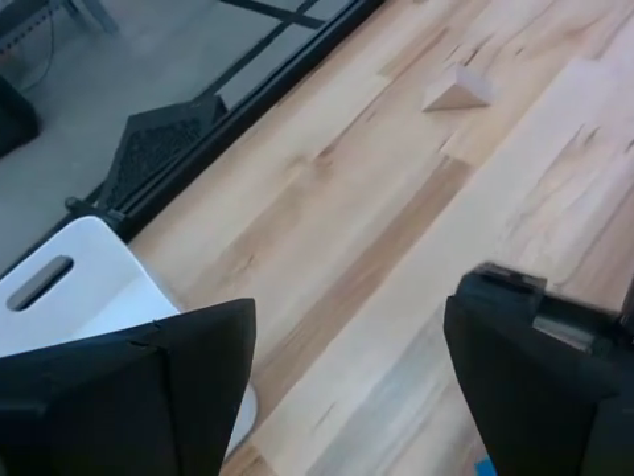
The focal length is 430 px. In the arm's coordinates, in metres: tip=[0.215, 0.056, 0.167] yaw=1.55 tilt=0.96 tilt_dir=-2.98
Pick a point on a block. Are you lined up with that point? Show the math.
Block: at (458, 90)
Where the gripper would land if lowered straight down: (402, 439)
Error right in the picture ≈ 0.082 m
Error up in the picture ≈ 0.272 m
Picture right, in the arm's axes = (cos(yaw), sin(yaw)) = (cos(1.55), sin(1.55)) = (0.021, 1.000)
Picture up, in the arm's axes = (-sin(yaw), cos(yaw)) = (-1.000, 0.021)
Move = error right × picture right + error up × picture up = 0.082 × (0.021, 1.000) + 0.272 × (-1.000, 0.021) = (-0.270, 0.088) m
Target = tip + move = (0.215, 0.056) + (-0.270, 0.088) = (-0.055, 0.144) m
Distance to move = √((-0.270)² + 0.088²) = 0.284 m
Lined up (within 0.02 m)? 0.284 ≥ 0.02, so no
